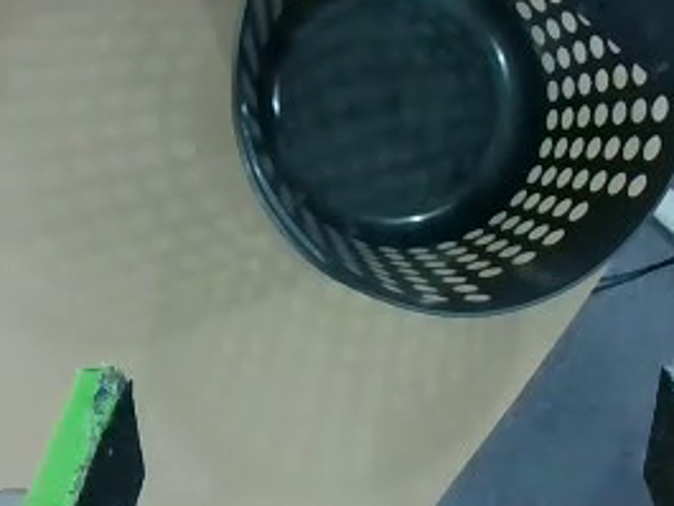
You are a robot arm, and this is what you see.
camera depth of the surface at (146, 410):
63cm.
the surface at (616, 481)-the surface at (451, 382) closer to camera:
The surface at (451, 382).
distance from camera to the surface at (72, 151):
61cm.
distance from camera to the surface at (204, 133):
62cm.
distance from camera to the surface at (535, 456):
167cm.
